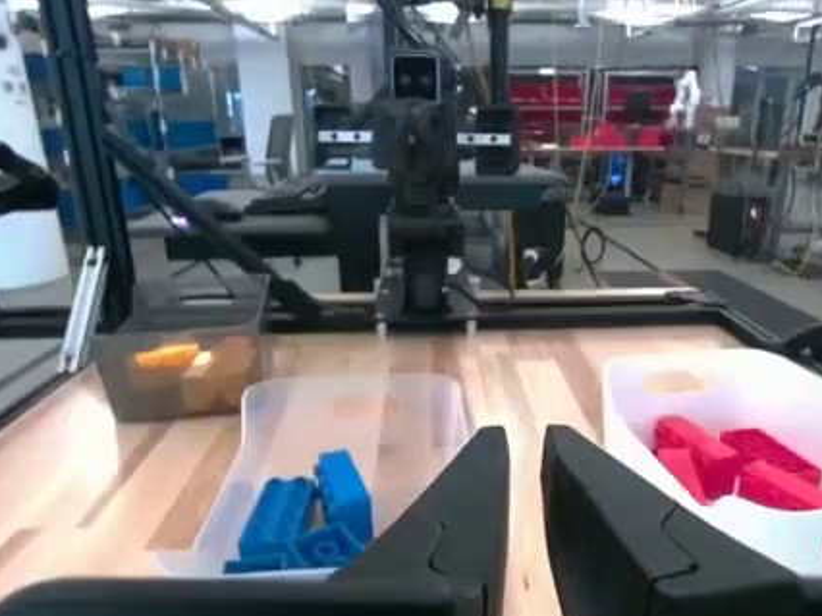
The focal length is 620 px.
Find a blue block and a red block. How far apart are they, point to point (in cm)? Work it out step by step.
Blue block: pixel (344, 489), depth ≈ 36.6 cm
Red block: pixel (751, 441), depth ≈ 44.3 cm
Difference in the image plane ≈ 27.7 cm
Depth difference = 44.3 − 36.6 = 7.7 cm
Straight-line distance = √(difference in the image plane² + depth difference²) = √(27.7² + 7.7²) = 28.8 cm
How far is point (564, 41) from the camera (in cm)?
446.0
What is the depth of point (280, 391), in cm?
42.6
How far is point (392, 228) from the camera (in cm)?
70.7
